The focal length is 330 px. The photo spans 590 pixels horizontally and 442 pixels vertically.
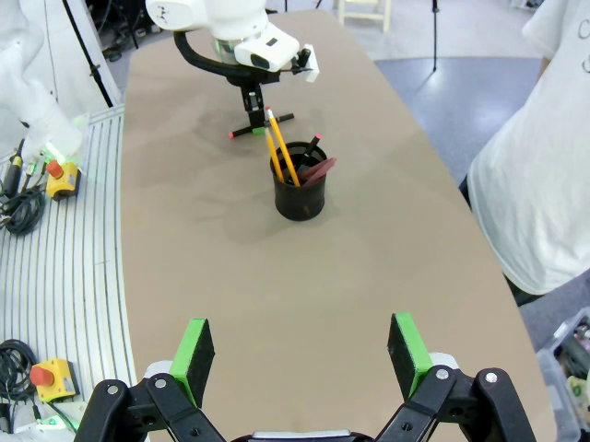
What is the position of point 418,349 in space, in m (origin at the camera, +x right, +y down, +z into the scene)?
(0.043, 0.042, 0.108)

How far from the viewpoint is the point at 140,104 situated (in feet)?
2.245

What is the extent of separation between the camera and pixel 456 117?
1950 mm

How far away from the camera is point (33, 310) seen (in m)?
0.596

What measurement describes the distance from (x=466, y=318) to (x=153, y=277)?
0.493m

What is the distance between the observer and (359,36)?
7.776 feet

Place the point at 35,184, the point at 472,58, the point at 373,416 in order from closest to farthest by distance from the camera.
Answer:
the point at 373,416
the point at 35,184
the point at 472,58

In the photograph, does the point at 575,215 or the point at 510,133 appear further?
the point at 510,133

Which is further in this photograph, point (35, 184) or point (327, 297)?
point (35, 184)

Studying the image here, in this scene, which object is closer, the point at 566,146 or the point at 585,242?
the point at 566,146

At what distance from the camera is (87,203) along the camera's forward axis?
2.384ft

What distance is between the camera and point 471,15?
8.884ft

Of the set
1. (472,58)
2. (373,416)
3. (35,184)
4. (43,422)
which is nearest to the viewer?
(373,416)

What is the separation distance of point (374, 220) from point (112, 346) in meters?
0.553

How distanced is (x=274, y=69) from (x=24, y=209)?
2.520 feet

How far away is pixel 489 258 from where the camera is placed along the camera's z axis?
1.637ft

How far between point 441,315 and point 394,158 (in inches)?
11.58

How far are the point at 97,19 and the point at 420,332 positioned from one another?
344.7cm

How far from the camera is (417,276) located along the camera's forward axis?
1.606ft

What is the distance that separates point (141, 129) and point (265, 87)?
28.5 centimetres

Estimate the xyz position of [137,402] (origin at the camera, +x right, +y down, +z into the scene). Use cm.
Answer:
(-5.0, 5.5, 8.8)

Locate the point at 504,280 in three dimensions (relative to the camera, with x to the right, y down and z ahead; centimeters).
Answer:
(34.8, 8.6, 47.9)

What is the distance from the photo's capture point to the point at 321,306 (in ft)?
1.553
